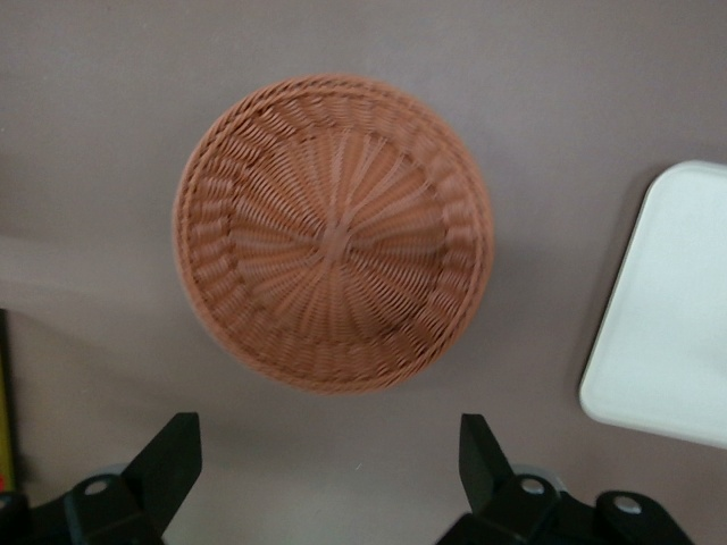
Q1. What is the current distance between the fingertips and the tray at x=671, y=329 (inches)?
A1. 16.5 inches

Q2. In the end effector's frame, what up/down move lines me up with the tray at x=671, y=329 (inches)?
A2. 1.7 inches down

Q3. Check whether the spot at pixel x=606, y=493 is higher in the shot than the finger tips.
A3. no

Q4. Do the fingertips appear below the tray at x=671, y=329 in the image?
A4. yes

